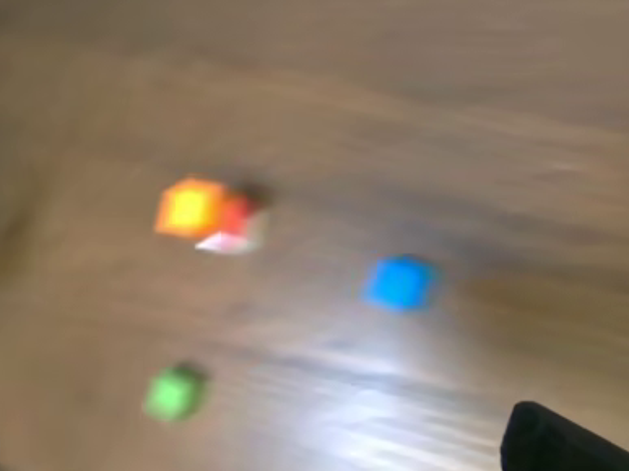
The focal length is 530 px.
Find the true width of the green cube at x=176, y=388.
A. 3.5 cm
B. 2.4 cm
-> A.
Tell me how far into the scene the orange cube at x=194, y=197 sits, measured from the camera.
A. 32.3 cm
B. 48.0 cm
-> A.
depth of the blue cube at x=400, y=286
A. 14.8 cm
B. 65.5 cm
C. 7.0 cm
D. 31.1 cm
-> D.
